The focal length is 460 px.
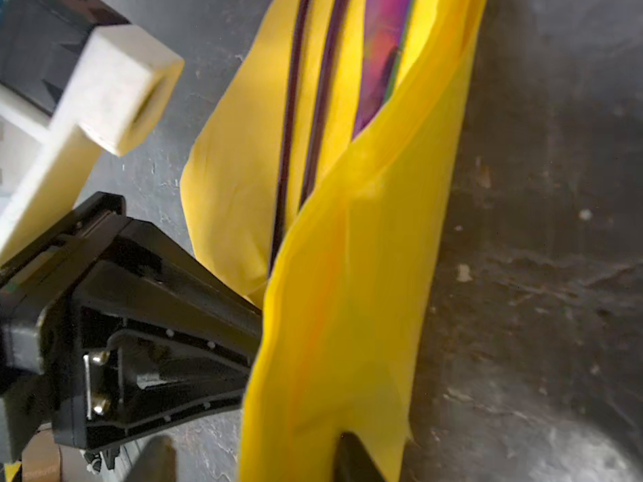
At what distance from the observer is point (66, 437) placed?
0.160 metres

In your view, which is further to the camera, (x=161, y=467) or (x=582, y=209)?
(x=582, y=209)

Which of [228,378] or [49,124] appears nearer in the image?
[49,124]

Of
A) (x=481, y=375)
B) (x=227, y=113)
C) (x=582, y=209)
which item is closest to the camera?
(x=582, y=209)

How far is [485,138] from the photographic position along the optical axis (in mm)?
120

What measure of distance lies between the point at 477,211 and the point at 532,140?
0.81 inches

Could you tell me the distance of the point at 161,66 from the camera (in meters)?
0.124

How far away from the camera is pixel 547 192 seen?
11.0 centimetres

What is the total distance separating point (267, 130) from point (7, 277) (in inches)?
4.44

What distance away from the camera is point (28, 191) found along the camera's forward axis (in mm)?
127

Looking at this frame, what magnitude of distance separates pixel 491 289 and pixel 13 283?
0.461 ft

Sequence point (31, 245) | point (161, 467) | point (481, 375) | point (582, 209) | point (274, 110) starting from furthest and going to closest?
1. point (274, 110)
2. point (31, 245)
3. point (481, 375)
4. point (582, 209)
5. point (161, 467)

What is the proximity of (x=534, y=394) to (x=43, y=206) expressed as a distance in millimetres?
149

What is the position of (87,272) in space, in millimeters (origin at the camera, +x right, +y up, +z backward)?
(-81, -10, -147)

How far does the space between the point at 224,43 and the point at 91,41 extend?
0.381ft

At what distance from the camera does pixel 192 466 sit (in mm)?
286

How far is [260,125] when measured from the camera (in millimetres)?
199

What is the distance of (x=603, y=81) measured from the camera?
0.100m

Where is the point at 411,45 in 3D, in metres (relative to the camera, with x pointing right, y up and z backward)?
(0.025, 0.053, -0.132)

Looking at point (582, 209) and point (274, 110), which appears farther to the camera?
point (274, 110)

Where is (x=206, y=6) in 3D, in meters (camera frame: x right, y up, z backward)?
(-0.063, 0.120, -0.233)

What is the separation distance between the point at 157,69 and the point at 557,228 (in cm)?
10.8

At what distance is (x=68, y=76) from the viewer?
0.117 meters
